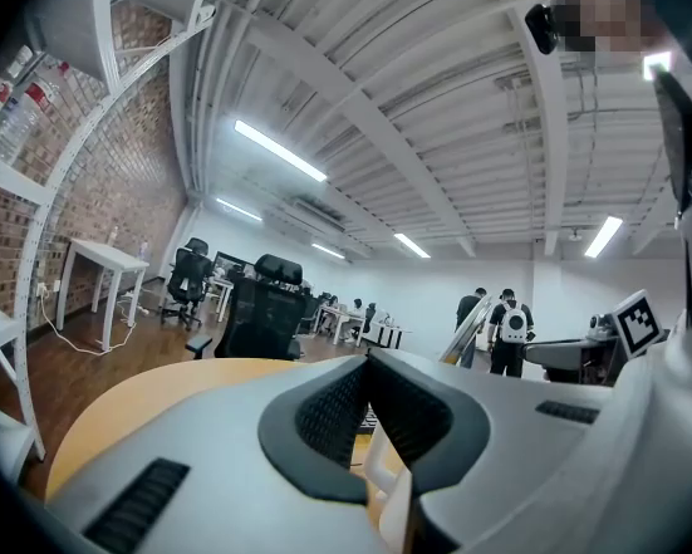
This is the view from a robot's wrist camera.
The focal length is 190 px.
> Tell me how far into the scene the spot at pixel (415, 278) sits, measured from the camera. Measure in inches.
About 176.7 in.
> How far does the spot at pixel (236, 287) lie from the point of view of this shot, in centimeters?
About 116.8 cm.
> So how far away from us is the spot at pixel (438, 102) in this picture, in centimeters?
About 118.3 cm.
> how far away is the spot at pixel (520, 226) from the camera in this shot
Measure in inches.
About 94.3 in.
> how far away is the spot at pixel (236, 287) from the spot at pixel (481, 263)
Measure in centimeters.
About 420.5 cm.
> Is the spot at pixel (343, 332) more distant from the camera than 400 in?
No.
